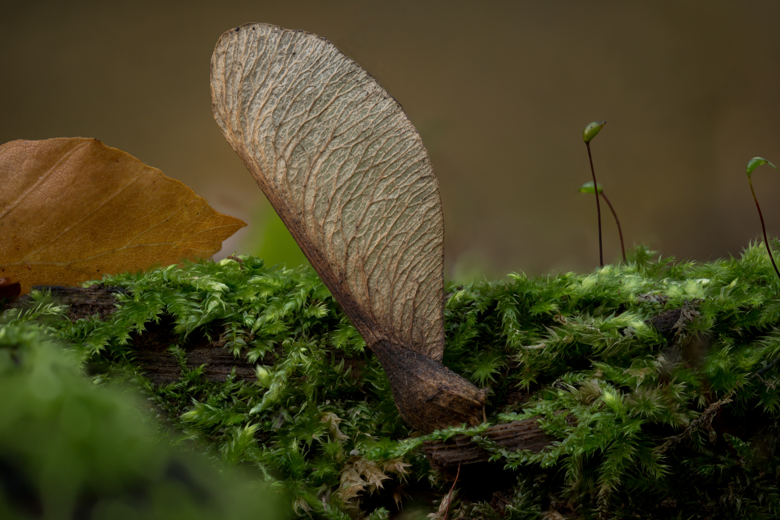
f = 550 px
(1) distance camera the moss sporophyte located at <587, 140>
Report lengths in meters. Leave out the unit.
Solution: 0.05
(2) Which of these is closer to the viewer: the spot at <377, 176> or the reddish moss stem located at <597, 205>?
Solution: spot at <377, 176>
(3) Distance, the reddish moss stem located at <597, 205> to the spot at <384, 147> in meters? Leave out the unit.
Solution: 0.03
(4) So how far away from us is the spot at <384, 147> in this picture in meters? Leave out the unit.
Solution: 0.03
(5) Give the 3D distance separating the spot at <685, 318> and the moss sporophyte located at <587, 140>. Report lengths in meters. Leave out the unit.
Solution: 0.02
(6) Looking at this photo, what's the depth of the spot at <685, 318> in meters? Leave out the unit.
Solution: 0.03
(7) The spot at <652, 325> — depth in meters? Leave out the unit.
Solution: 0.03
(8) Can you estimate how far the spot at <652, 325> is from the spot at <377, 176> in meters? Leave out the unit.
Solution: 0.02
